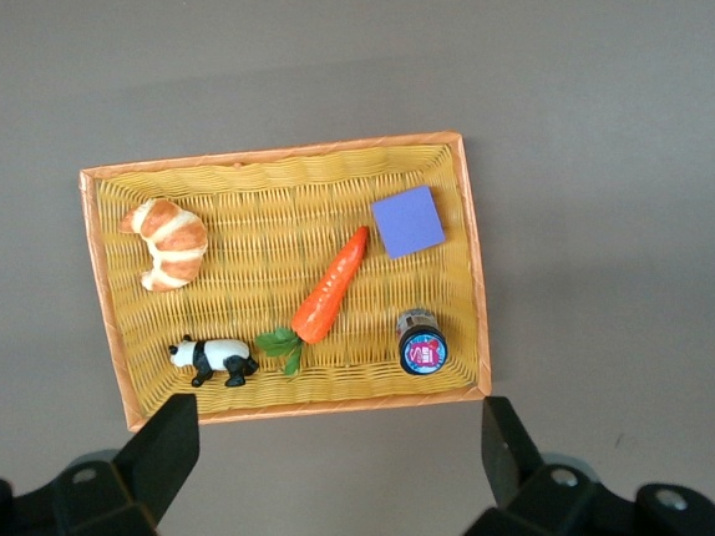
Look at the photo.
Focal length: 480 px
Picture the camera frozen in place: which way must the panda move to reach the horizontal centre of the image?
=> Right.
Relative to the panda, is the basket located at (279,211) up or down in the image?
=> Up.
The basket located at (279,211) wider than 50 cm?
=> Nope.
